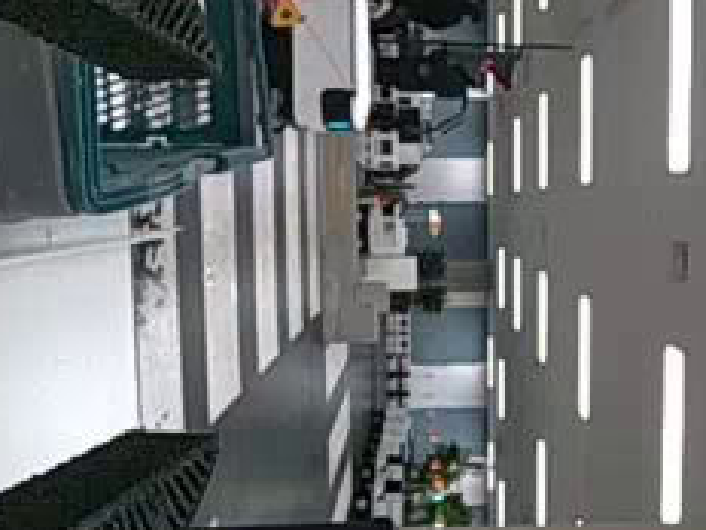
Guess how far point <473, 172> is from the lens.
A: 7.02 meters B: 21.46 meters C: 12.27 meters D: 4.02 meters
C
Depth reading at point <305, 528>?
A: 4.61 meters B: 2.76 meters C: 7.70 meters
B
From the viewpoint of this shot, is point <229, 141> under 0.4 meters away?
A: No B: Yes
A
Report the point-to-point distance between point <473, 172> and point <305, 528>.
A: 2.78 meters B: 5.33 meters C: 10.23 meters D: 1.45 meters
C
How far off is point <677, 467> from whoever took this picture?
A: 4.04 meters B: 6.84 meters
A
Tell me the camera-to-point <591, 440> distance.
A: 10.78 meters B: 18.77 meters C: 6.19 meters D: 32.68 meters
C
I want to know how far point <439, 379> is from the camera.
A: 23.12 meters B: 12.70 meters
B
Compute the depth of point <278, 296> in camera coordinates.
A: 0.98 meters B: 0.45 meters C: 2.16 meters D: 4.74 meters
D
